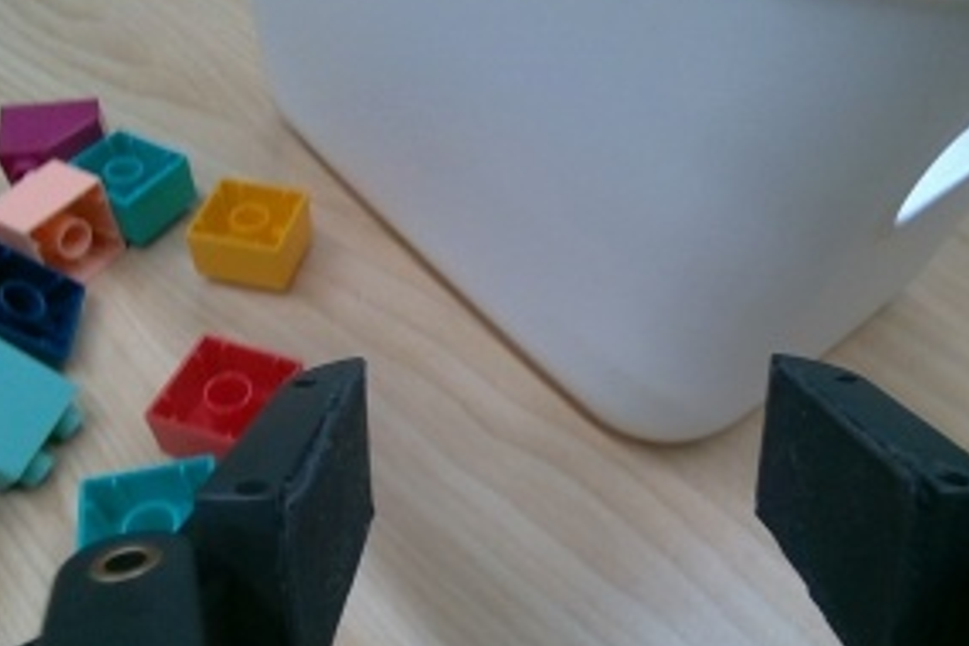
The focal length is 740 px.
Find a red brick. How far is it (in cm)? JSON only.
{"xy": [226, 396], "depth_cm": 20.9}
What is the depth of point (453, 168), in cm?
22.1
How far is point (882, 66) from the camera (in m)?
0.124
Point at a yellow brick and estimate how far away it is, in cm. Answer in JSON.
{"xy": [249, 229], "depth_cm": 25.4}
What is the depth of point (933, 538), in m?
0.068
